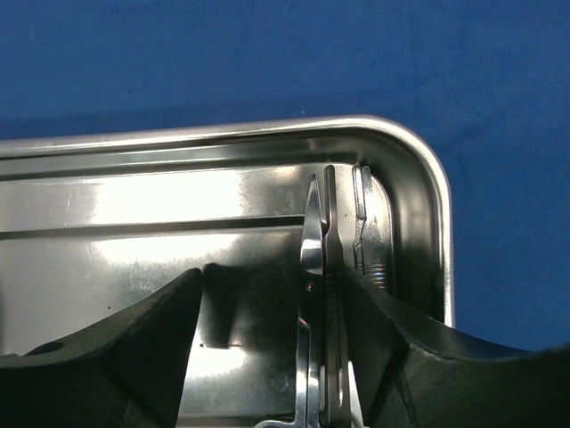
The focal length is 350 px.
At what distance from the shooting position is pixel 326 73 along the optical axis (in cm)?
15.1

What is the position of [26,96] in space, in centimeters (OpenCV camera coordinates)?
(-12.3, -5.6, 16.0)

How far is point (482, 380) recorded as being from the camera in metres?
0.047

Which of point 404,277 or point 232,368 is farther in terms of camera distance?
point 232,368

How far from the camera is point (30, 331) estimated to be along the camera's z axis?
0.163 meters

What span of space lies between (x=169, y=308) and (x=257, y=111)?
90mm

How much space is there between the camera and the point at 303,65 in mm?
151

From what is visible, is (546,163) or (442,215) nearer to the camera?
(442,215)

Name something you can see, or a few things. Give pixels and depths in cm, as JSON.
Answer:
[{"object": "tray", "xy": [134, 223], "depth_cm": 15.8}, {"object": "slim steel instrument", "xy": [321, 267], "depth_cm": 13.4}]

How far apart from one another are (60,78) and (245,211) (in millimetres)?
107

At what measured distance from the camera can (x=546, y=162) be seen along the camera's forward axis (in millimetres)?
145

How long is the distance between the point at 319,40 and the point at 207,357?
150 mm

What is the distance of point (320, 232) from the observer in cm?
13.4

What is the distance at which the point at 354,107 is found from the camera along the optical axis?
0.493ft

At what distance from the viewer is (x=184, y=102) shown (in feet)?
0.509

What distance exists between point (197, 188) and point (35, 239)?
3.25 inches

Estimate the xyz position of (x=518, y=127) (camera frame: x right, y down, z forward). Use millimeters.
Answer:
(97, -38, 146)

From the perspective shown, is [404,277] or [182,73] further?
[182,73]
